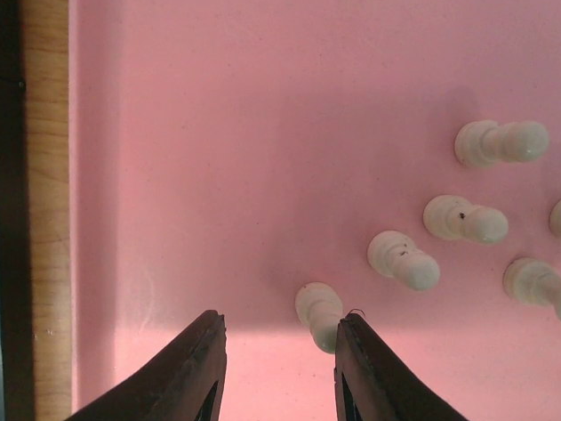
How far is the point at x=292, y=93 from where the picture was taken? It's roughly 11.4 centimeters from the lens.
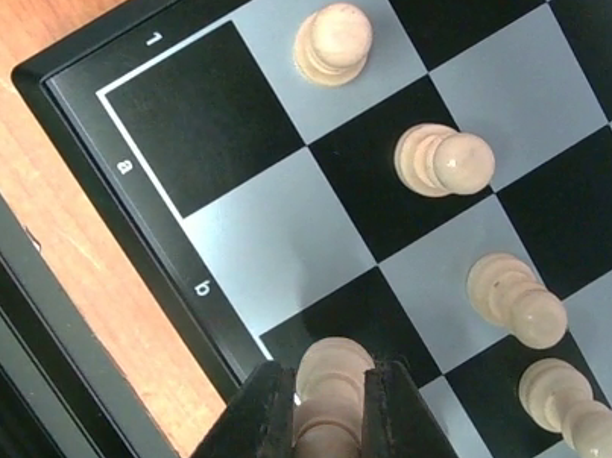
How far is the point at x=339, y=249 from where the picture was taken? It's roughly 13.5 centimeters from the lens.
